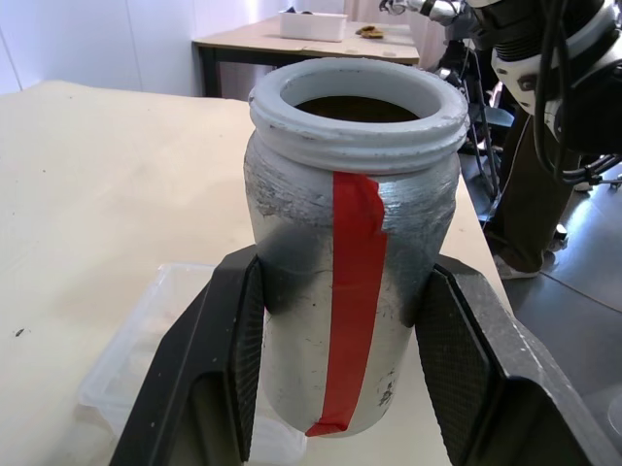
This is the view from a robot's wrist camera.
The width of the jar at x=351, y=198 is 3.7 cm.
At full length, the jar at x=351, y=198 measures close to 9.5 cm.
